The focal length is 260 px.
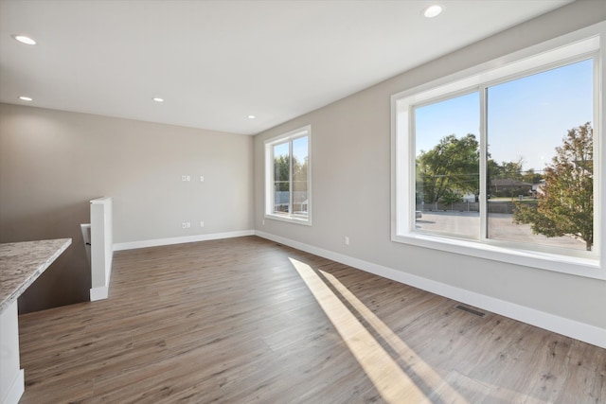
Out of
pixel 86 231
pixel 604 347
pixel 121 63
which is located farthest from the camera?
pixel 86 231

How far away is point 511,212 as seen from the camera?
2760 millimetres

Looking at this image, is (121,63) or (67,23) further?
(121,63)

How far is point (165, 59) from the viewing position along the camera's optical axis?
3.01 meters

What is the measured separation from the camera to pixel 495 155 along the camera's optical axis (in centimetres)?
284

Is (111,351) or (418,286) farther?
(418,286)

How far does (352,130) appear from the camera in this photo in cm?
414

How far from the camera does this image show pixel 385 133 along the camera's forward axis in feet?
11.8

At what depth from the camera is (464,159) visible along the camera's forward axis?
10.2 ft

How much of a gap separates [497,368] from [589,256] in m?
1.37

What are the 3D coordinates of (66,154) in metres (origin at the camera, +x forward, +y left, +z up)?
(4.96, 4.43, 0.89)

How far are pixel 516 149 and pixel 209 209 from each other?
5.96 metres

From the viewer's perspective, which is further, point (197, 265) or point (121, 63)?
point (197, 265)

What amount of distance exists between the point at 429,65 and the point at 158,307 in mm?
4095

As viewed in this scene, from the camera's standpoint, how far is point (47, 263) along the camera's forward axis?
50.5 inches

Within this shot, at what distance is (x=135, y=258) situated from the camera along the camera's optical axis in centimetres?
479

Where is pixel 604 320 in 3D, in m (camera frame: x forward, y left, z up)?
(2.04, -2.33, -0.91)

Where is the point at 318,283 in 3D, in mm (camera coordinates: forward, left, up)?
(3498, -206, -1076)

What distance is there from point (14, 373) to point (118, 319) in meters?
1.09

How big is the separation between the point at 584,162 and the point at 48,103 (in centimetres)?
725

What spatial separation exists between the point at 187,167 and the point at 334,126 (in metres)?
3.69

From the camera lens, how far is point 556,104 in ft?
8.10

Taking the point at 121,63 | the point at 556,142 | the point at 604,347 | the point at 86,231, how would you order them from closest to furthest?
the point at 604,347
the point at 556,142
the point at 121,63
the point at 86,231
